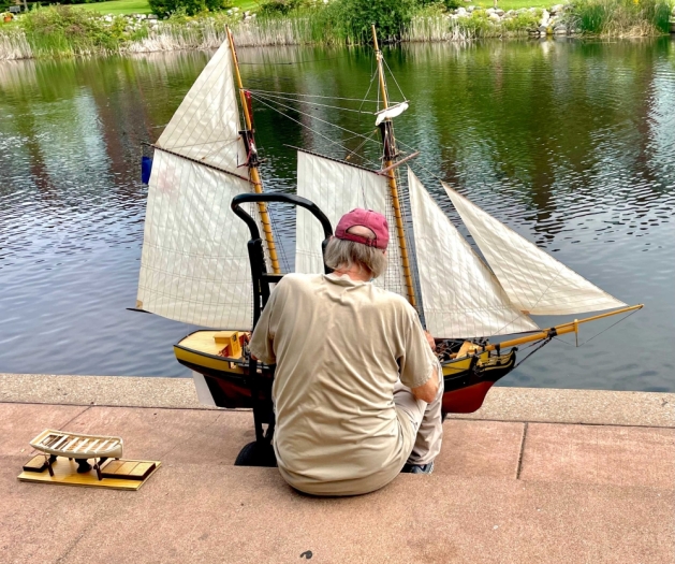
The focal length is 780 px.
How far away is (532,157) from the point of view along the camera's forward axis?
61.8ft

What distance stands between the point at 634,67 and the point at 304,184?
81.0 ft

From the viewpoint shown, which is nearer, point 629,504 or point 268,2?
point 629,504

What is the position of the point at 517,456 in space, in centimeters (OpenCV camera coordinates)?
(124, 120, 538)

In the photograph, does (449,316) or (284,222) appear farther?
(284,222)

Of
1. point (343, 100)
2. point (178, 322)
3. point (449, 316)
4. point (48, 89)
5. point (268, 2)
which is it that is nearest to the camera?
point (449, 316)

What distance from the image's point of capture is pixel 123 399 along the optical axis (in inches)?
261

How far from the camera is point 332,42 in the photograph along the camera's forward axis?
45156 mm

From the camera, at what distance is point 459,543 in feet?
11.8

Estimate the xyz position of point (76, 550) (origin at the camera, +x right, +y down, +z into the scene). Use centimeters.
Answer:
(-127, 131, 381)

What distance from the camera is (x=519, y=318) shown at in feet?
29.4

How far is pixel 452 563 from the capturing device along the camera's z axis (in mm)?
3482

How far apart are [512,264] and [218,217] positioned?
354cm

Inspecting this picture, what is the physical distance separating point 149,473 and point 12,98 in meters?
33.2

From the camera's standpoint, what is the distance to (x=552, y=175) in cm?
1728

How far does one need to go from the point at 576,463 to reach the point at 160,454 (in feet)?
9.42

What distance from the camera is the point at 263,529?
380 centimetres

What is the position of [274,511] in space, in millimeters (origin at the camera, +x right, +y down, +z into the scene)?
(-319, 1155, 3926)

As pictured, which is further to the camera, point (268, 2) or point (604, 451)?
point (268, 2)

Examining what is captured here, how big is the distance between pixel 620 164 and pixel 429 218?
10461mm

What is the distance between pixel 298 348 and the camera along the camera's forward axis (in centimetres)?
364

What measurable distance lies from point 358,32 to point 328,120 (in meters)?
22.4

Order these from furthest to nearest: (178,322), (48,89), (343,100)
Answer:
(48,89)
(343,100)
(178,322)
